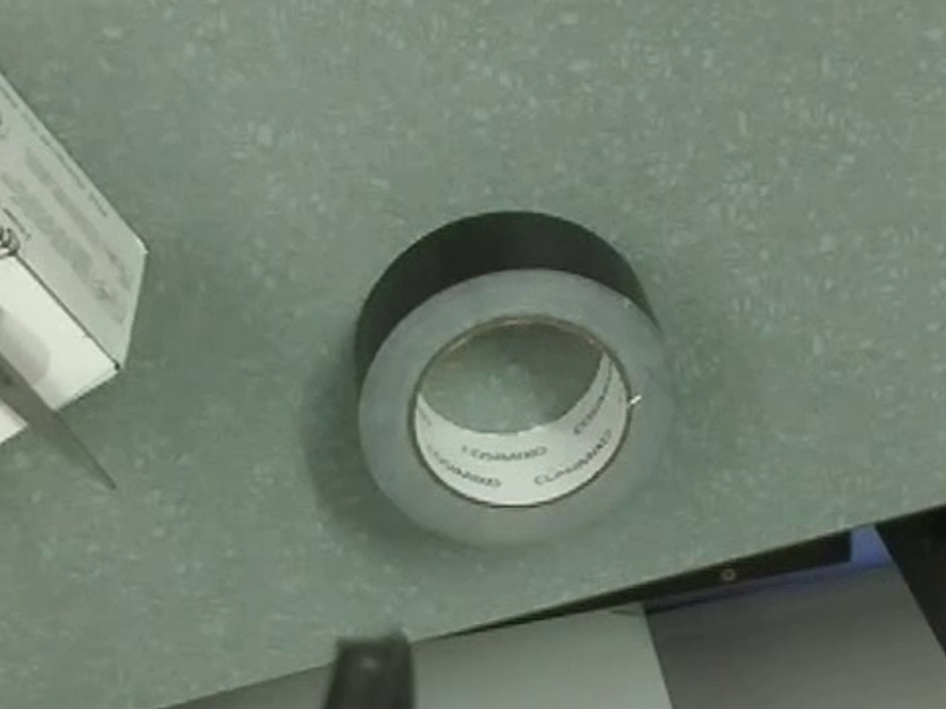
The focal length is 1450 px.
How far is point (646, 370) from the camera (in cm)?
51.0
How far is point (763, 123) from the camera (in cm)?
51.9
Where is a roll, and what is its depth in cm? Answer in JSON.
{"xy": [506, 269], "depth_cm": 48.7}
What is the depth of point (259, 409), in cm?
56.6
